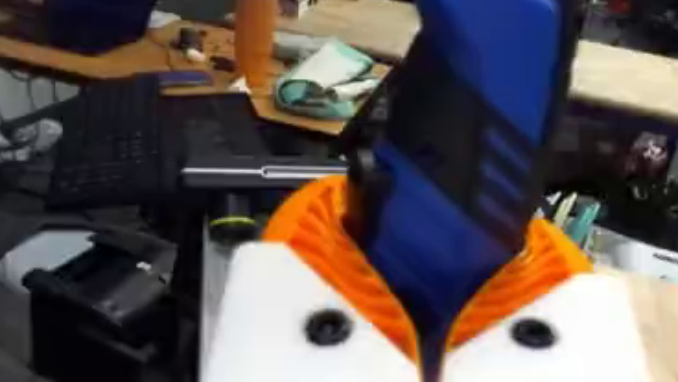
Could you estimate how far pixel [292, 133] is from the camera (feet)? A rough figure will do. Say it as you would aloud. five feet
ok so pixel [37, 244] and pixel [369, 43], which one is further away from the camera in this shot pixel [369, 43]
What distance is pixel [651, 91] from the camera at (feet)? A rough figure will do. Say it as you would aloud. seven feet
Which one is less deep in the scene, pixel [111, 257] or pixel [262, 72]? pixel [111, 257]
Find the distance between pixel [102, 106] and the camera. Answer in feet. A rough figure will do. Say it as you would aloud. four feet
